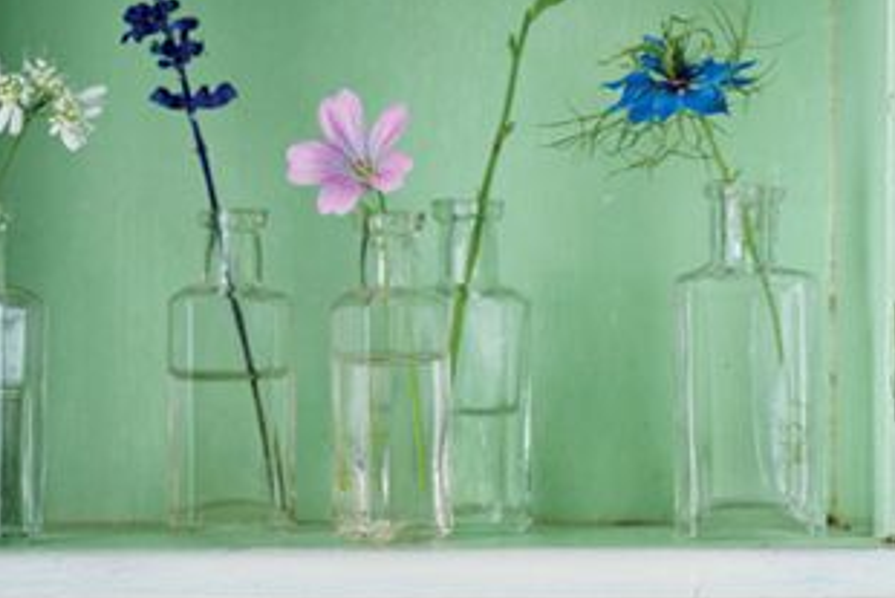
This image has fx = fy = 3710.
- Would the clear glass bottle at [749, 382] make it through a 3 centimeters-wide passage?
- No.
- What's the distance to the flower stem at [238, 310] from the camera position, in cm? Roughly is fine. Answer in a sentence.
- In camera coordinates, the flower stem at [238, 310] has a depth of 112 centimeters.
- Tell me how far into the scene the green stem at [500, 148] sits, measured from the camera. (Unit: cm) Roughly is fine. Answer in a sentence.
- The range from the camera to the green stem at [500, 148] is 116 centimeters.
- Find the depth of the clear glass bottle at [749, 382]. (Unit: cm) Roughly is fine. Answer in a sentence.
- The camera is separated from the clear glass bottle at [749, 382] by 112 centimeters.
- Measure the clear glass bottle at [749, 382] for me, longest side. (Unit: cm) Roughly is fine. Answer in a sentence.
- The maximum extent of the clear glass bottle at [749, 382] is roughly 11 centimeters.
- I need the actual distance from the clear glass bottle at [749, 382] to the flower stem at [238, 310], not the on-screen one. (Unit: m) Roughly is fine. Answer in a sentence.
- A string stretched from the clear glass bottle at [749, 382] to the flower stem at [238, 310] would measure 0.16 meters.
